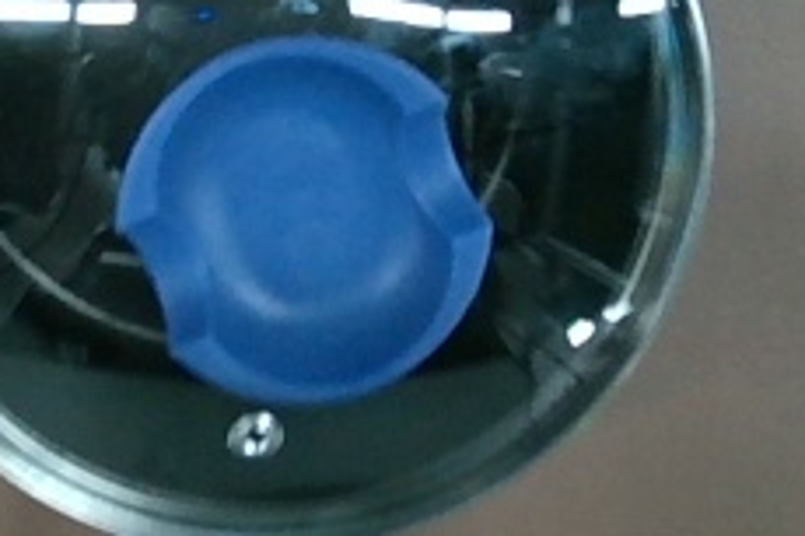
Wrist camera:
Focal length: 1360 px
Operator: Suppose the image is cut down the middle and the two halves trade places. Would the lid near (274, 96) then sit in the right-hand half?
Robot: Yes.
Operator: To turn away from the lid, should the wrist camera pan right or left?
Robot: Right.
Operator: If a gripper carried one of them right in front of its camera, which would leave more of the scene visible, the blue knob or the lid?
Robot: The blue knob.
Operator: If the lid were laid flat and centered on top of the blue knob, would it overhang the edges?
Robot: Yes.
